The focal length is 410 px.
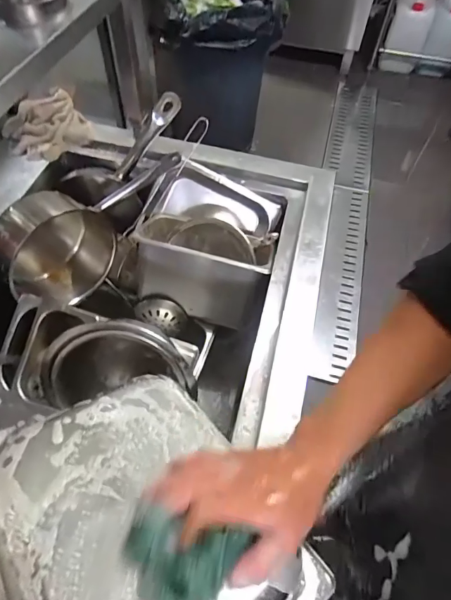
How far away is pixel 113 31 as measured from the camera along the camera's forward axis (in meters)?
0.693

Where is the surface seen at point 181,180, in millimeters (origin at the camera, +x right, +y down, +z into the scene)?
(-91, -249, 814)

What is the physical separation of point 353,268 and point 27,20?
1534mm

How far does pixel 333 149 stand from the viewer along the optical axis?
2.225 metres

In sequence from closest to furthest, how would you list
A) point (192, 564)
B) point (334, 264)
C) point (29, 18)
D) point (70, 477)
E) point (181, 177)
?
1. point (192, 564)
2. point (70, 477)
3. point (29, 18)
4. point (181, 177)
5. point (334, 264)

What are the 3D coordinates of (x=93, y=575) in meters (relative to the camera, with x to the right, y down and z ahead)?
(-0.112, 0.232, 0.366)

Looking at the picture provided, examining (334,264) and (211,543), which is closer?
(211,543)

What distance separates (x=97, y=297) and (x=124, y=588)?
1.876ft

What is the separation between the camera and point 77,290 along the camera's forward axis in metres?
0.837

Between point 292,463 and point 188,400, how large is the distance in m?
0.169

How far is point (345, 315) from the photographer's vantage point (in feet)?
5.279

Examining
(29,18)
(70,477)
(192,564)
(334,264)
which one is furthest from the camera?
(334,264)

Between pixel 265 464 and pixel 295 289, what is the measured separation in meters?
1.253

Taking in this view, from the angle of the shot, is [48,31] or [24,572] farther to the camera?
[48,31]

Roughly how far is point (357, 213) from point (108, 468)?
1836 millimetres

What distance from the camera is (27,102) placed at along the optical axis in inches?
32.36

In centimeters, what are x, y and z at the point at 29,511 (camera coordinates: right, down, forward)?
(-18.5, 19.8, 40.3)

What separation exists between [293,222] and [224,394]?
0.390 m

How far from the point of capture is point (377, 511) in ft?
1.432

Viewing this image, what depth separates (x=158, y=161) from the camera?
842 mm

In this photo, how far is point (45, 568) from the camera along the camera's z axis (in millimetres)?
368

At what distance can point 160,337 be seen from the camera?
22.26 inches

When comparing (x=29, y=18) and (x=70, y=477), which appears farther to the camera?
(x=29, y=18)
